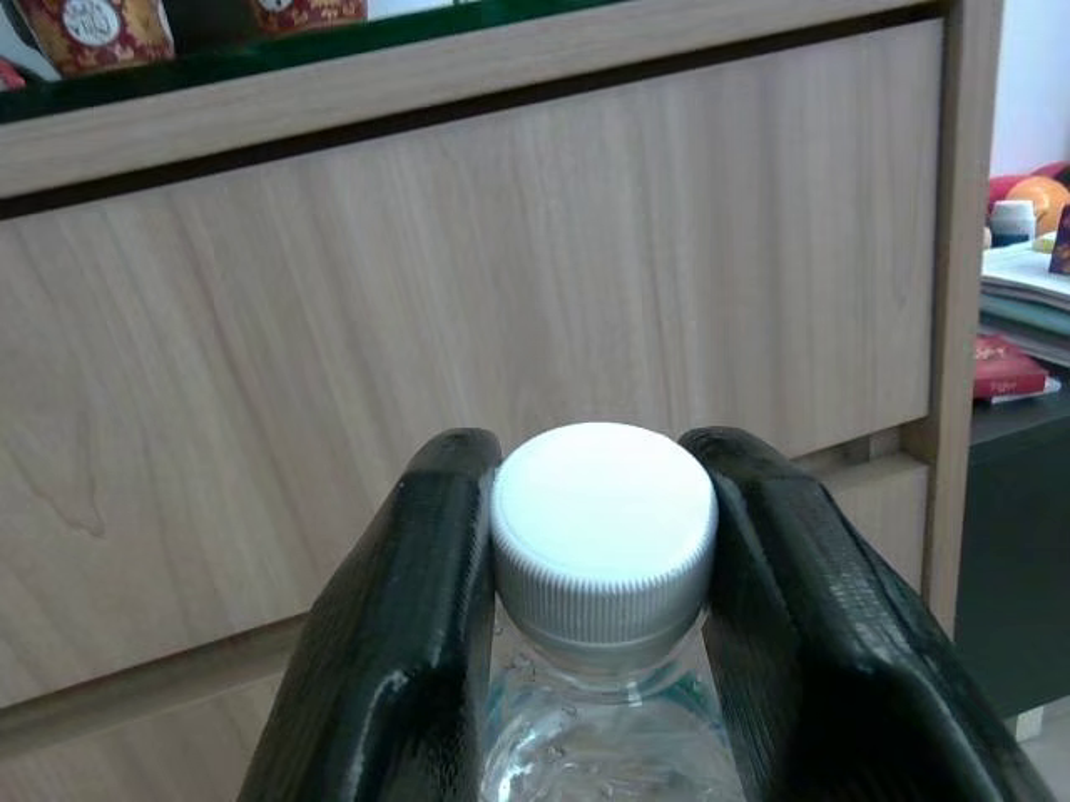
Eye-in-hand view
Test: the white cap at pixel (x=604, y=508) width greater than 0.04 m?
No.

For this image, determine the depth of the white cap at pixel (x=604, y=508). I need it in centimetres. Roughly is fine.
8 cm from the camera.

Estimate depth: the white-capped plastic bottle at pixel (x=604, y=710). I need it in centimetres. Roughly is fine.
It's roughly 9 cm from the lens.

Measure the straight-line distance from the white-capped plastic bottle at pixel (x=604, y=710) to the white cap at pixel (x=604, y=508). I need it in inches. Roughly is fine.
Somewhere around 1 in.

